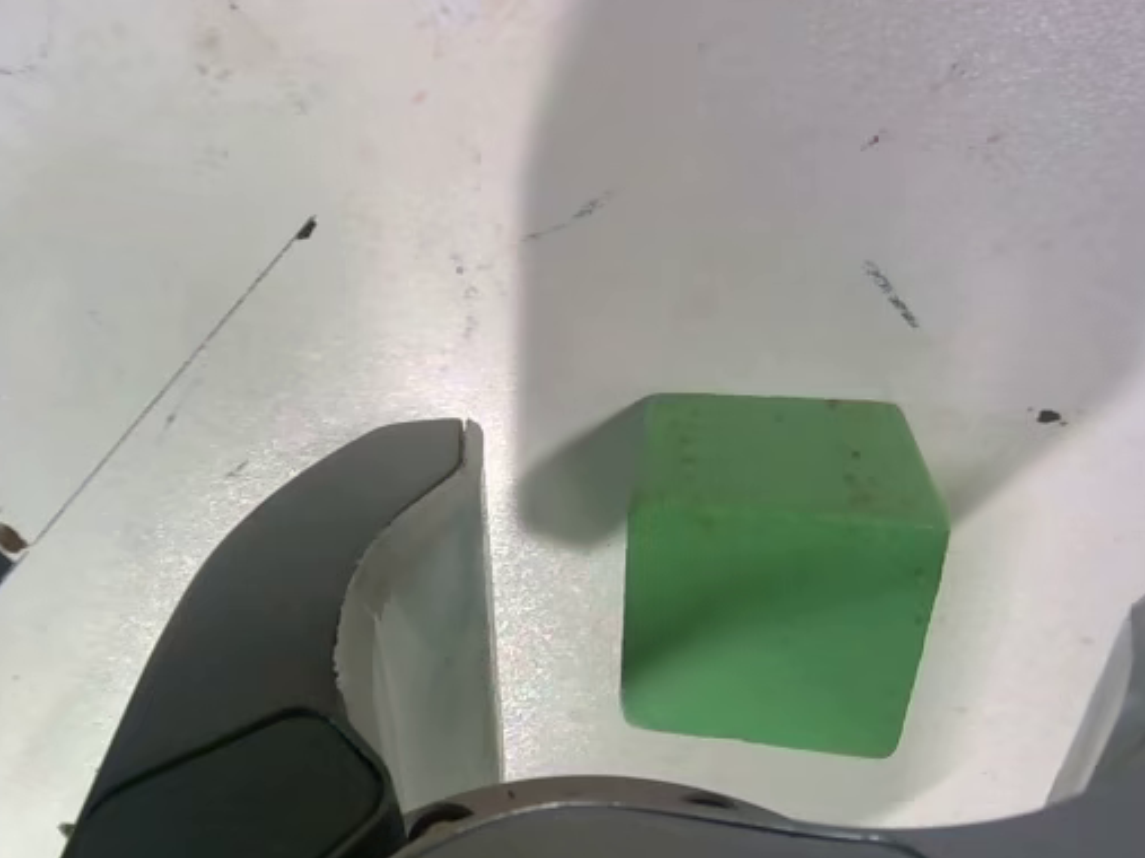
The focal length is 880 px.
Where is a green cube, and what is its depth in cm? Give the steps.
Location: (780, 574)
Endpoints: (625, 569), (941, 582)
Size in pixels = √((941 - 625)² + (582 - 569)²) = 316 px
Physical size ≈ 3.8 cm
Distance = focal length × physical size / size in pixels = 880 × 3.8 / 316 = 10.6 cm
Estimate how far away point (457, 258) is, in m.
0.147
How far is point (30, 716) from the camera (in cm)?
23.6
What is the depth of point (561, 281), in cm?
14.4
